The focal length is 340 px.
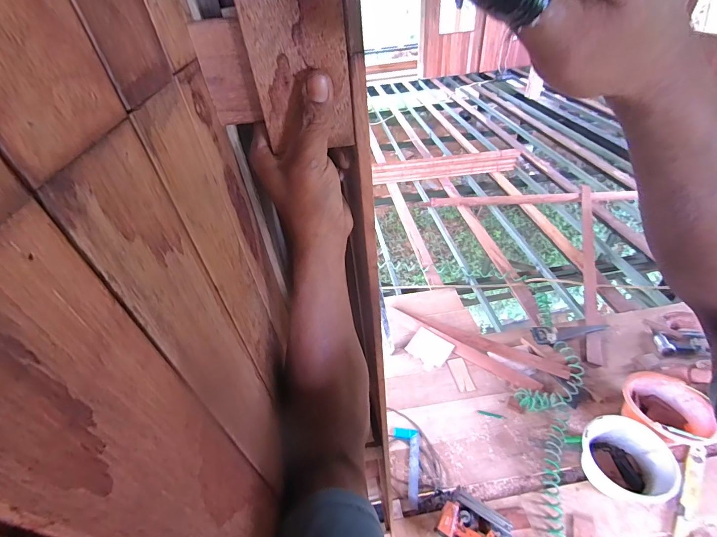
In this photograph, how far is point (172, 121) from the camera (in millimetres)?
184

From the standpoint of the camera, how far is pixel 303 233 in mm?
277

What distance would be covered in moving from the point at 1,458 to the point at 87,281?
51 mm

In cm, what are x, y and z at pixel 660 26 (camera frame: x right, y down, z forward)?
(13.9, -11.2, 15.6)

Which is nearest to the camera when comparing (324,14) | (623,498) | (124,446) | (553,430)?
(124,446)

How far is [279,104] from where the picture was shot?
243mm

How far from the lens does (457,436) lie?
1.429 metres

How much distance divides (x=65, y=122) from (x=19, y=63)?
17 mm

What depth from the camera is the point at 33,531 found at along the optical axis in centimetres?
8.1

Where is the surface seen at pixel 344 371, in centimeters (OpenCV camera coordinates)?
(-1.3, 9.7, 31.8)

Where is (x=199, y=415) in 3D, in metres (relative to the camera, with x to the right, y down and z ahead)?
(-0.079, 0.073, 0.169)

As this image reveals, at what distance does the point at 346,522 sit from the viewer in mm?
252

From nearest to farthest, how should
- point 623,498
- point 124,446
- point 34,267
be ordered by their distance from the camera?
point 34,267
point 124,446
point 623,498

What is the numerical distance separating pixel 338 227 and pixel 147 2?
0.585 ft

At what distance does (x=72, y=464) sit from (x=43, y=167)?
0.278ft

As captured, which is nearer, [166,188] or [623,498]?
[166,188]

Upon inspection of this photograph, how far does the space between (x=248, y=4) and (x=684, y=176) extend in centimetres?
28.5

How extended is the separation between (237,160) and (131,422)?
23.0 centimetres

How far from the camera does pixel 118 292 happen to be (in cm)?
12.3

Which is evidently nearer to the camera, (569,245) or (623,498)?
(623,498)

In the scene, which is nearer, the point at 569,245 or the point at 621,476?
the point at 621,476

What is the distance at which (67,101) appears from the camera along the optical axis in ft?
0.363

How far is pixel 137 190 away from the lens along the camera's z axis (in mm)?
143
